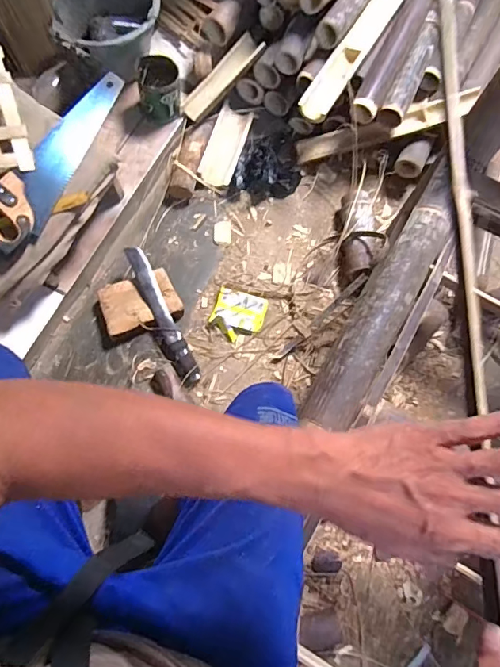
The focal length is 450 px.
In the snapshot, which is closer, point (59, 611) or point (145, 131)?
point (59, 611)

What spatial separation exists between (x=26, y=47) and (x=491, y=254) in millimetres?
1195

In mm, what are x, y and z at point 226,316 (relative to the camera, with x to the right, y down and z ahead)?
(-55, -38, 1004)

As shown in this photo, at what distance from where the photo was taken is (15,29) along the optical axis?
98.1 cm

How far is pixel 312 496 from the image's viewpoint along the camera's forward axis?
316mm

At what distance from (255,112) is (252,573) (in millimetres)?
1052

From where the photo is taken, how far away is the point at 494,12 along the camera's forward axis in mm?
1122

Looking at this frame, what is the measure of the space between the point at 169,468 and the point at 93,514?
0.723m

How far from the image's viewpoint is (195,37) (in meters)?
1.132

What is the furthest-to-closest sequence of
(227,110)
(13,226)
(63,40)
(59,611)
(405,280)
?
(227,110), (63,40), (13,226), (405,280), (59,611)

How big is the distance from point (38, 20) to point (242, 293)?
76.6cm

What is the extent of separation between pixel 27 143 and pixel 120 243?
290mm

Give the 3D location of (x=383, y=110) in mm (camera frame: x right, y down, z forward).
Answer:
(297, -497, 991)

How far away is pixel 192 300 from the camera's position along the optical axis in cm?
103.7

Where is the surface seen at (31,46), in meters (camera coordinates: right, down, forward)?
(-0.512, -0.671, 1.009)

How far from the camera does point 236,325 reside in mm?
1008

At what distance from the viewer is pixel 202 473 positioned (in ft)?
0.991

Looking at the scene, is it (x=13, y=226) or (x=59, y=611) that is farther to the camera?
(x=13, y=226)

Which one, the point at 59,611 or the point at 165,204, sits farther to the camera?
the point at 165,204

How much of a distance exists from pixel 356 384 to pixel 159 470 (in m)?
0.426

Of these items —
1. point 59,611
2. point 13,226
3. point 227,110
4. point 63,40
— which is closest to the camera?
point 59,611

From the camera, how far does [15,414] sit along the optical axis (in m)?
0.268

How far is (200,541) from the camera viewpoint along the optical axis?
1.728 feet
